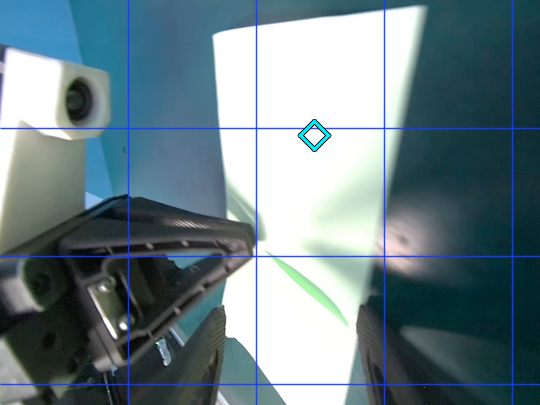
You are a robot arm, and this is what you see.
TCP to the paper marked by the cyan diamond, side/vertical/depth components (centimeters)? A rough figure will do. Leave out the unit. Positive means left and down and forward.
[-1, -6, 3]

